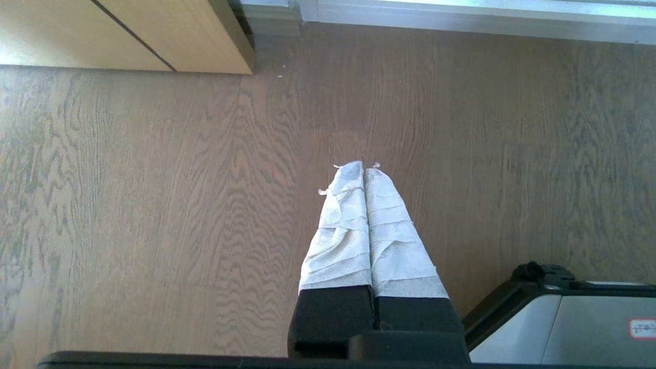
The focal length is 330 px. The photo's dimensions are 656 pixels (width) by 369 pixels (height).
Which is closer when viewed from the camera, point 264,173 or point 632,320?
point 632,320

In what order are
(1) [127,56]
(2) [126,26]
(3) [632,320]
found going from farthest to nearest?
1. (1) [127,56]
2. (2) [126,26]
3. (3) [632,320]

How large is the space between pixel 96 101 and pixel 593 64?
39.33 inches

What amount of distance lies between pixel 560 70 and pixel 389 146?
37.2cm

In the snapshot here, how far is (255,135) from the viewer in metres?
0.661

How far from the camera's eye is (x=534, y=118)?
654 millimetres

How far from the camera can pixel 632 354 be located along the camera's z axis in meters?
0.375

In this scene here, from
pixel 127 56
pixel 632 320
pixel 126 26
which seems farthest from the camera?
pixel 127 56

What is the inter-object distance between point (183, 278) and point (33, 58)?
1.681ft

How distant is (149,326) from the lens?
0.637 meters

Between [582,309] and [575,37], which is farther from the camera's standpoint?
[575,37]

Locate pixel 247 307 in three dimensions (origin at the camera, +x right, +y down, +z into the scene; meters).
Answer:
(-0.156, 0.227, 0.633)

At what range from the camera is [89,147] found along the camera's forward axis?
0.666 metres

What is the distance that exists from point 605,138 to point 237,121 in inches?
28.40

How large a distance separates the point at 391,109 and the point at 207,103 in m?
0.367

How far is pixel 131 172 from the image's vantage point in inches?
25.98

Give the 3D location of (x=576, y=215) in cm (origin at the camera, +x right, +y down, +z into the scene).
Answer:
(47.6, 5.2, 63.8)

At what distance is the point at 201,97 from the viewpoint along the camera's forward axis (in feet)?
2.191

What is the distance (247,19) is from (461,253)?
61.0 cm

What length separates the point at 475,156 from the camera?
2.138ft

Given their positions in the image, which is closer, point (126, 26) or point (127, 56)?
point (126, 26)

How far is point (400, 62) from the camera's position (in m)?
0.669

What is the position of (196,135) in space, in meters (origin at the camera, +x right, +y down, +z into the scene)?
(-0.264, -0.106, 0.662)
